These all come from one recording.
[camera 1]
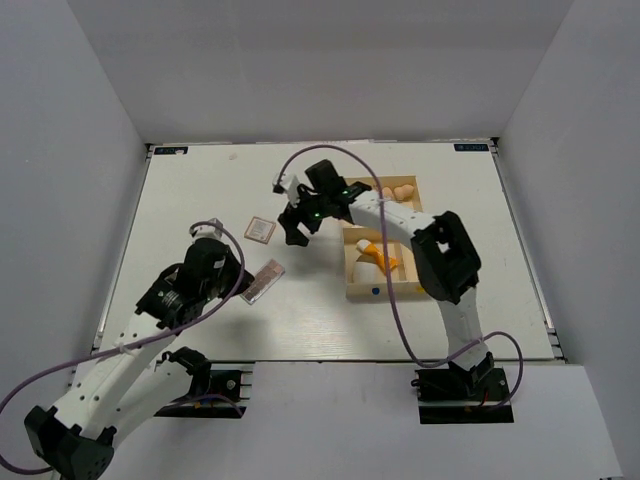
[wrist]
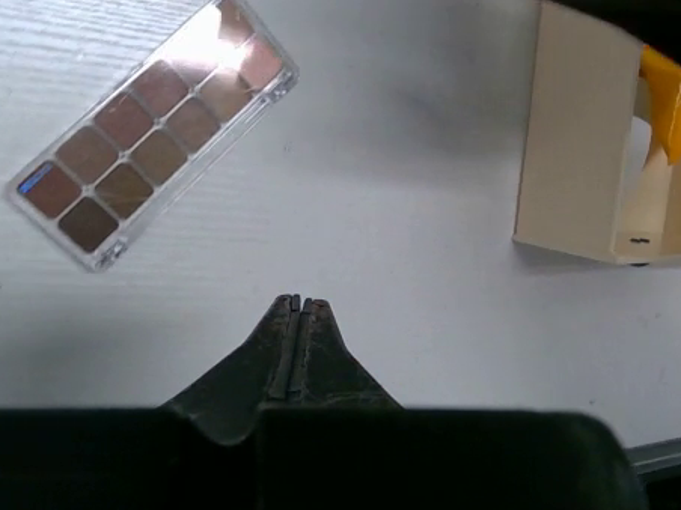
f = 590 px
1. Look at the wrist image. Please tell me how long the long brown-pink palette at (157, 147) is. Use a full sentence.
The span of the long brown-pink palette at (157, 147) along its longest direction is 0.133 metres.
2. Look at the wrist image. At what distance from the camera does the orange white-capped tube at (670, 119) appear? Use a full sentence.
The range from the camera to the orange white-capped tube at (670, 119) is 0.371 metres.
